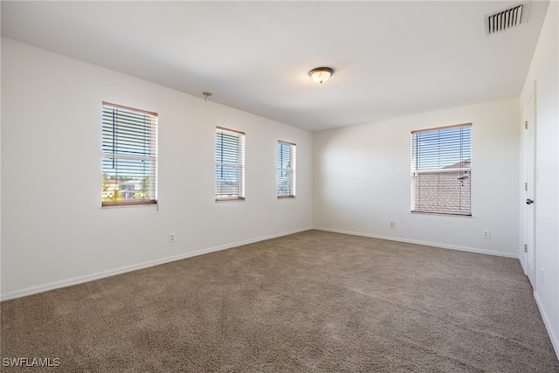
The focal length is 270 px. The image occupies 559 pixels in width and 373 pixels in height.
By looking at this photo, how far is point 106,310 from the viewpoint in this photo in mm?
2365

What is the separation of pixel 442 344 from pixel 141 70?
4090 millimetres

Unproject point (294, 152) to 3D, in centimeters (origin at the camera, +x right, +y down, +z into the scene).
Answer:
(36, -81, 630)

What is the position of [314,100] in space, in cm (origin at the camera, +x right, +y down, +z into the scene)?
(58, -142, 439)

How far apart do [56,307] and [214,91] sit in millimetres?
3154

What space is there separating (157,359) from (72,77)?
3.10 metres

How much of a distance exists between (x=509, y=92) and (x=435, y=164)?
59.4 inches

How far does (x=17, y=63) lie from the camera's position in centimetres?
265

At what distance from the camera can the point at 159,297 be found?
2.65 meters

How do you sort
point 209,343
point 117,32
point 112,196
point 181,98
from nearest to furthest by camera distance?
point 209,343 < point 117,32 < point 112,196 < point 181,98

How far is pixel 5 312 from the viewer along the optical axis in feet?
7.59

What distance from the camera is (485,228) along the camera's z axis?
4.40 metres

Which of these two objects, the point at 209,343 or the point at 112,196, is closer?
the point at 209,343

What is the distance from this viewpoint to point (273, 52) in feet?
9.29

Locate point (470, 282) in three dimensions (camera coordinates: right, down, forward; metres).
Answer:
(2.21, 1.11, 3.07)

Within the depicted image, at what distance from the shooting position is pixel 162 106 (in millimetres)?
3811

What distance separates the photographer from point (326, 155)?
6.51 m

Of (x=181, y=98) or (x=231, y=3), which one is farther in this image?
(x=181, y=98)

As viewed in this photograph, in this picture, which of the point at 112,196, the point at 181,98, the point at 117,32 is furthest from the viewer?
the point at 181,98

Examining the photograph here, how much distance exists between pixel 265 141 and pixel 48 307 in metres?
4.11

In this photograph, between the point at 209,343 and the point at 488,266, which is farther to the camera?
the point at 488,266

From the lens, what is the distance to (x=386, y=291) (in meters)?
2.81

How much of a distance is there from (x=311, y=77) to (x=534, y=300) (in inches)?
132
